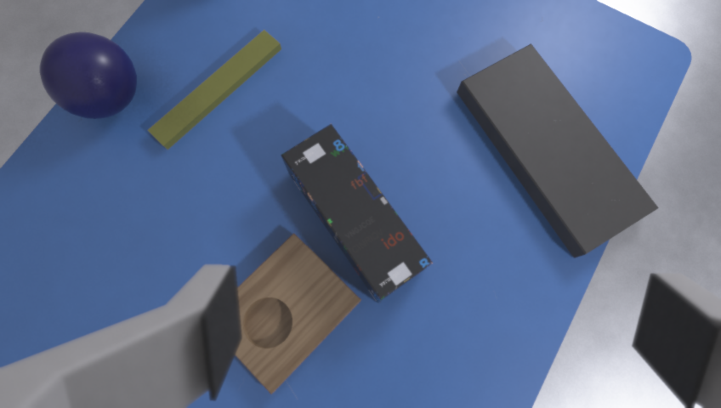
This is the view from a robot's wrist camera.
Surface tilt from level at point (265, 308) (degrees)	0 degrees
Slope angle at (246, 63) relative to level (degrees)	0 degrees
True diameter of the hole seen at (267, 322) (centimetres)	3 cm
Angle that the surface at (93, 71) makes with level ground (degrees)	39 degrees
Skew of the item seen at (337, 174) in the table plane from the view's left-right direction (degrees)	55 degrees
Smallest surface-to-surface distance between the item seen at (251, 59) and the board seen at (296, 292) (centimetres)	9 cm
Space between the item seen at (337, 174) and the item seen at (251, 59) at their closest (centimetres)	6 cm
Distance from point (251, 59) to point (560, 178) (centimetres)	20 cm
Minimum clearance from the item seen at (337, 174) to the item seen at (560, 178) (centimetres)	8 cm
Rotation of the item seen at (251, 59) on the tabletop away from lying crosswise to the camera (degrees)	47 degrees
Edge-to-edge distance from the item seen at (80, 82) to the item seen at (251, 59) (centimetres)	2 cm
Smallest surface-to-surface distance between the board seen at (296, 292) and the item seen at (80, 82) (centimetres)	12 cm
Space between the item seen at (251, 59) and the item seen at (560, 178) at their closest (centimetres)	12 cm
